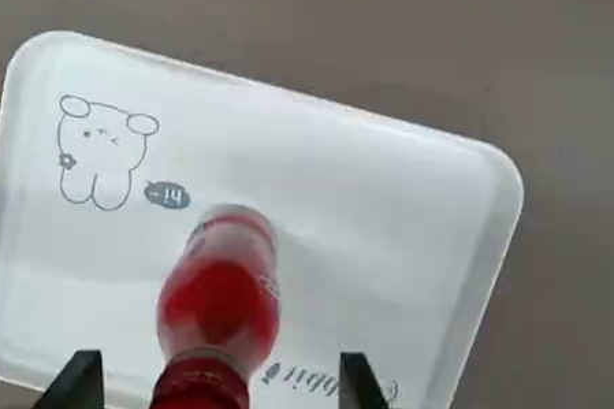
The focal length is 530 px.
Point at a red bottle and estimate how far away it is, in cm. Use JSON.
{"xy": [219, 298], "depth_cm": 19.3}
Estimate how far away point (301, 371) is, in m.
0.339
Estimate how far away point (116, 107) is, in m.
0.313
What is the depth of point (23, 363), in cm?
34.4
